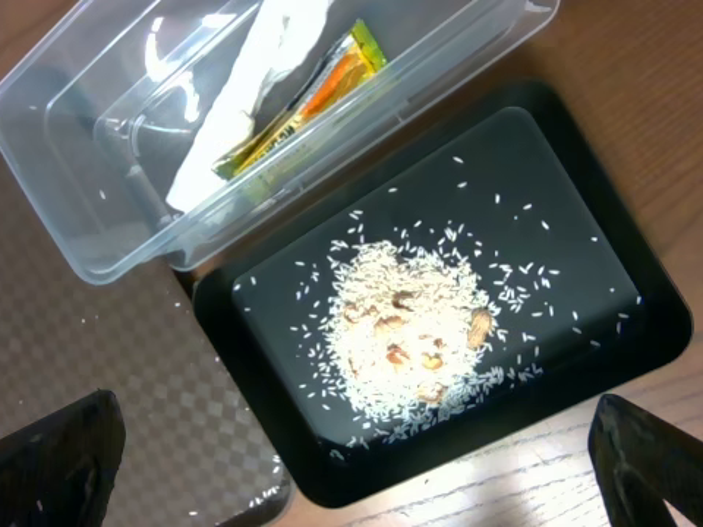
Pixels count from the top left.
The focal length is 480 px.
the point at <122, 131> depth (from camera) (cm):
36
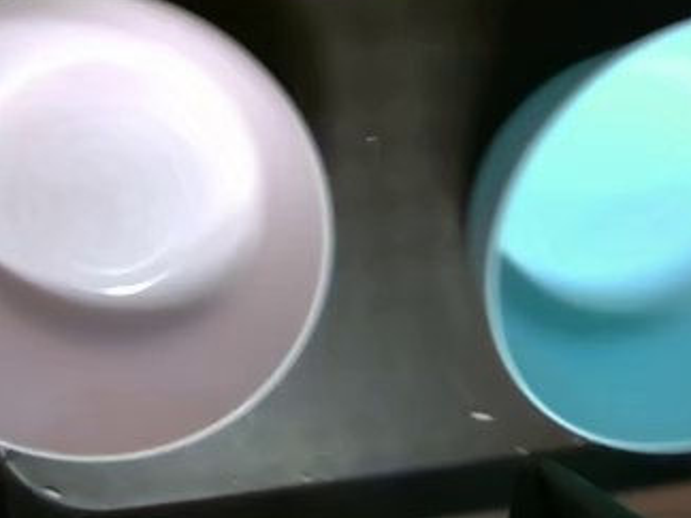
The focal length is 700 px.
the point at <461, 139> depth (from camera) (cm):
22
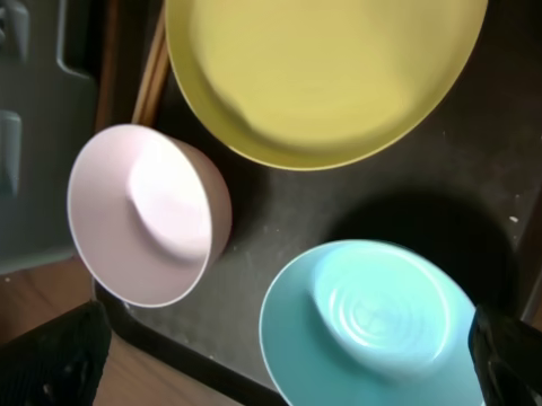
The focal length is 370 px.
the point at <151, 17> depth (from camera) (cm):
26
